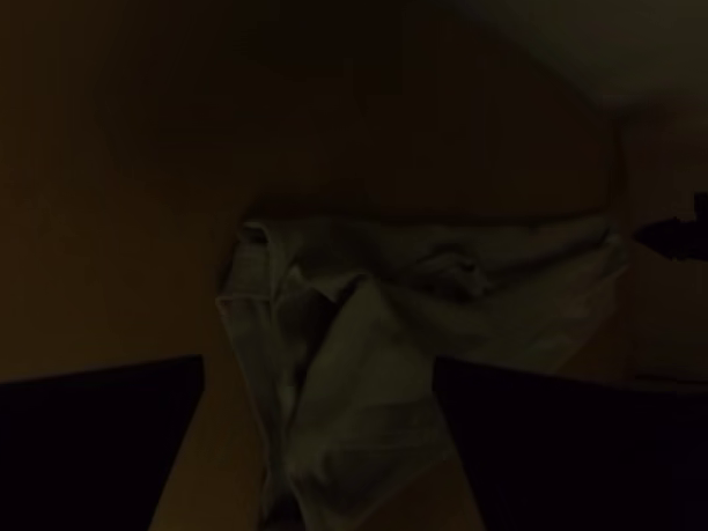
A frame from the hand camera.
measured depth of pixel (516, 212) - 38 centimeters
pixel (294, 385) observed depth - 21 centimeters
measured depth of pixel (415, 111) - 29 centimeters
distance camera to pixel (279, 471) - 21 centimeters
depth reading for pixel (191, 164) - 19 centimeters
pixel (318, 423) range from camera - 22 centimeters
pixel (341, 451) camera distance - 23 centimeters
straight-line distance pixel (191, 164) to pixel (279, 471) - 18 centimeters
